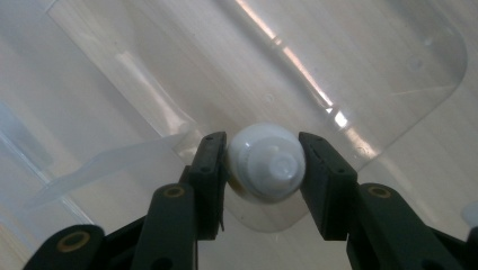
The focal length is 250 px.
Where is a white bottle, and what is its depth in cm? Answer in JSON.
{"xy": [266, 161], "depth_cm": 7.8}
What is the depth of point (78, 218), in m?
0.175
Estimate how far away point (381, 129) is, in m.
0.153
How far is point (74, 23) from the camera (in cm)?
16.1
